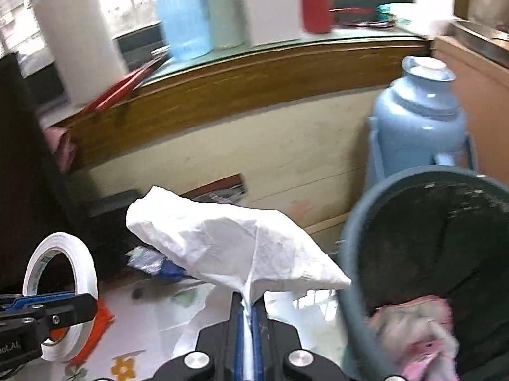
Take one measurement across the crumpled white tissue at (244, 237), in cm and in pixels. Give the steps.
Physical span ≈ 3.5 cm
Endpoints: (212, 284), (264, 209)
Span in pixels = √((264 − 212)² + (284 − 209)²) = 91 px
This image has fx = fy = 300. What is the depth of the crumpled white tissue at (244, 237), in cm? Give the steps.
Distance from the camera = focal length × physical span / span in pixels = 300 × 3.5 / 91 = 11.5 cm
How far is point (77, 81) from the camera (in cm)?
35.3
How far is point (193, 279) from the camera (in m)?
0.454
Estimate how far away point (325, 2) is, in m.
0.391
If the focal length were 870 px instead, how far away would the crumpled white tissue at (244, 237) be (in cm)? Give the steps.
Distance from the camera = focal length × physical span / span in pixels = 870 × 3.5 / 91 = 33.5 cm
